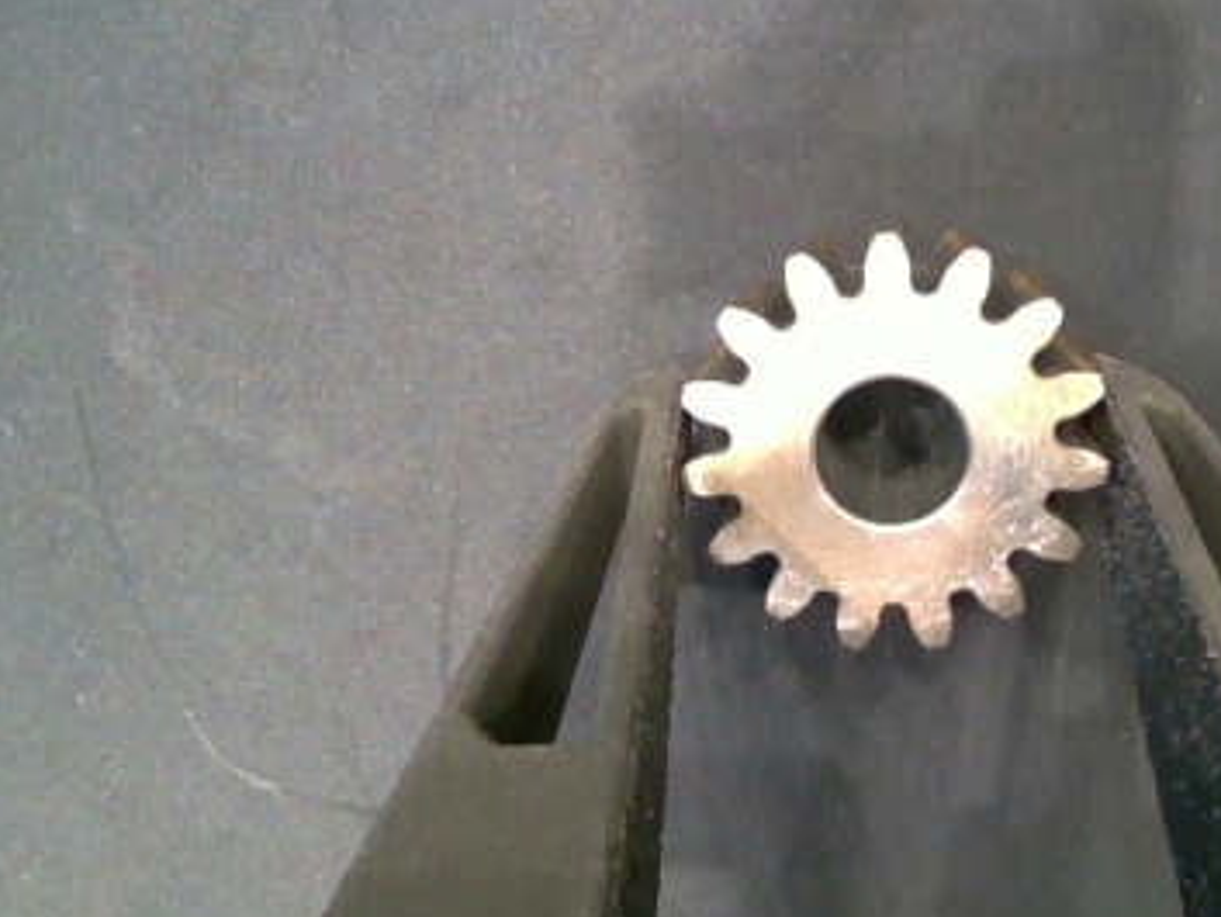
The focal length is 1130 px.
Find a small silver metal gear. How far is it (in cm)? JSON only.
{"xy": [897, 330], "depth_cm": 11.3}
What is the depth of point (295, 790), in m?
0.159
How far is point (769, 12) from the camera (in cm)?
12.5
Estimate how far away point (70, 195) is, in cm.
13.9
